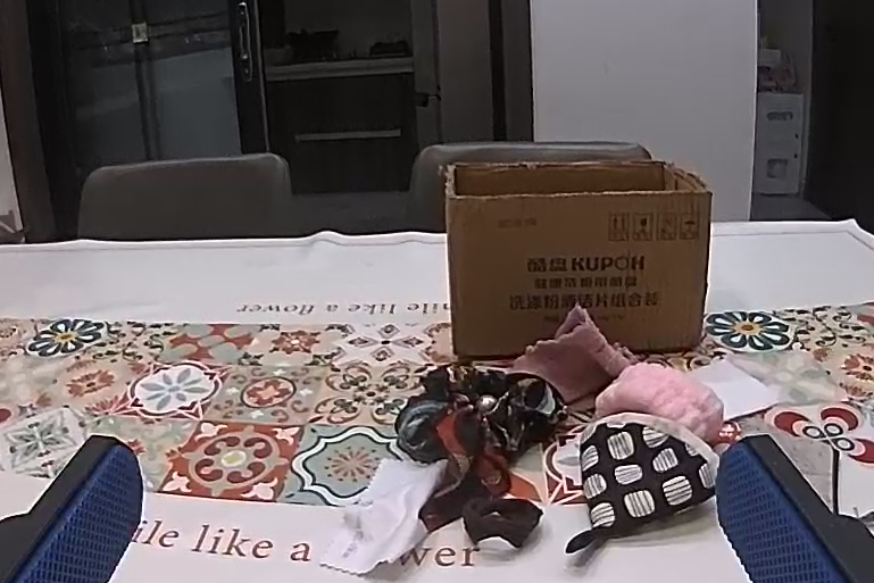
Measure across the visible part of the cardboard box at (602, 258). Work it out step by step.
Actual span ≈ 22.7 cm
Edge pixels: (448, 261), (708, 257)
Span in pixels = √((708 - 448)² + (261 - 257)²) = 260 px
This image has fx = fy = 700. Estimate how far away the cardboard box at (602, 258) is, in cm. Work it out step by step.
Depth = focal length · actual span / span in pixels = 700 · 22.7 / 260 = 61.1 cm
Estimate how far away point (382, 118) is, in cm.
366.7
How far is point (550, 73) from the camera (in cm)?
166.5
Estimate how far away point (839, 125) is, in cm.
311.4
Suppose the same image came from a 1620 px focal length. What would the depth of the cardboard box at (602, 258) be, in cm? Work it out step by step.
Depth = focal length · actual span / span in pixels = 1620 · 22.7 / 260 = 141.4 cm
